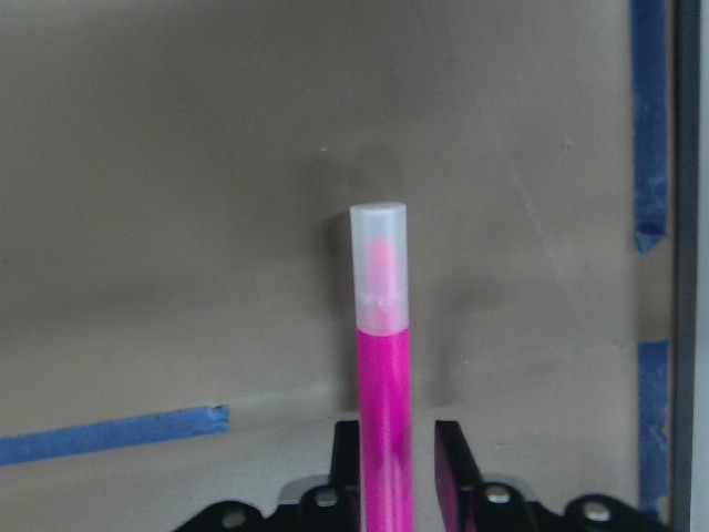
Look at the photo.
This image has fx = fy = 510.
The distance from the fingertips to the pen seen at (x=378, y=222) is 72 mm.
